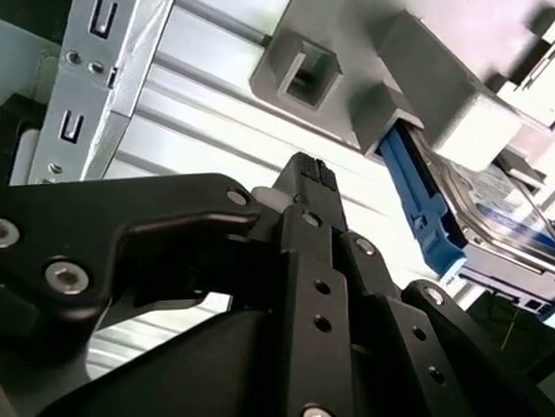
- Depth reading at point column 362, row 282 (centimeters)? Reply in plain English.
- Its depth is about 11.2 cm.
- What's the depth of the disk near column 495, row 226 in this frame (centimeters)? Reply in plain English.
- Somewhere near 24.2 cm.
- Identify whichever of point column 346, row 142 and point column 217, row 348 lies farther from the camera. Reply in plain English.
- Probably point column 346, row 142.
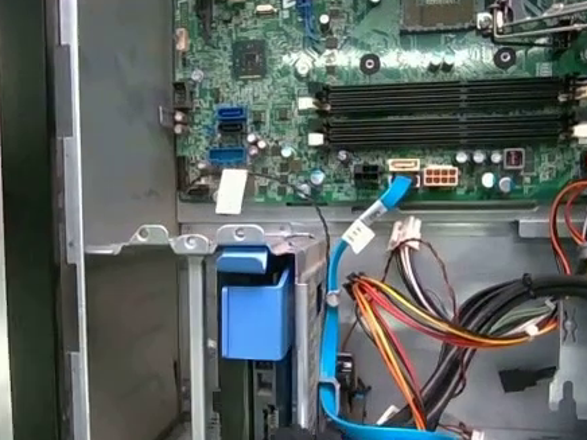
- Depth reading at point column 352, row 361 (centimeters)? Reply in plain English.
- Its depth is about 30.7 cm.
- What's the depth of point column 508, row 65 in this frame (centimeters)? Reply in plain English.
- Somewhere near 30.6 cm.
- Identify whichever of point column 230, row 272 and point column 509, row 238 lies farther from the camera. Reply in plain English.
- Probably point column 509, row 238.
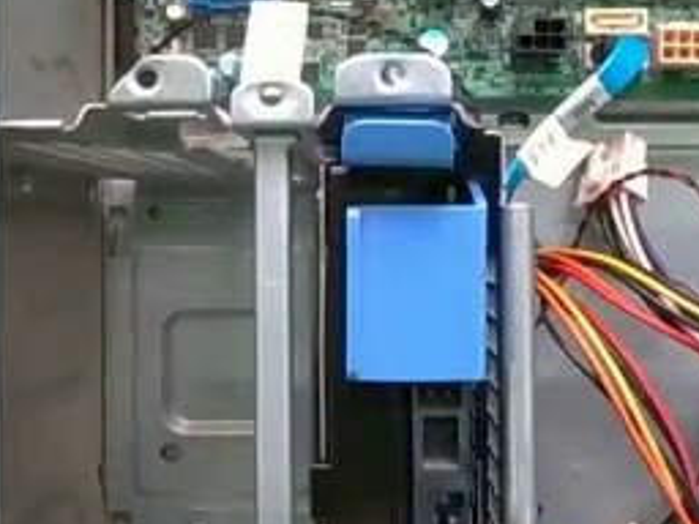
- Depth reading at the disk near column 413, row 369 (centimeters)? Reply in plain English.
- Its depth is about 16.1 cm.
- What's the depth of point column 187, row 298 in this frame (centimeters)? Reply in plain English.
- Somewhere near 31.8 cm.
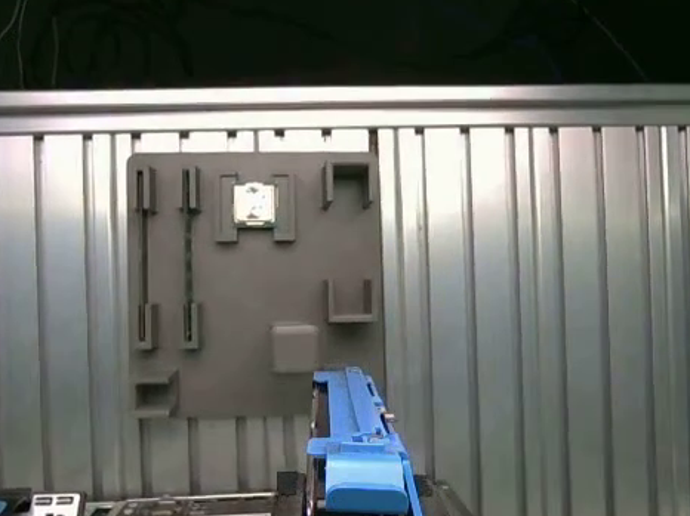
- Depth reading at the disk near column 353, row 466 (centimeters)? Reply in plain English.
- Its depth is about 13.5 cm.
- What's the depth of the grey fixture plate near column 237, row 296 in this frame (centimeters)? Reply in plain English.
- Somewhere near 47.9 cm.
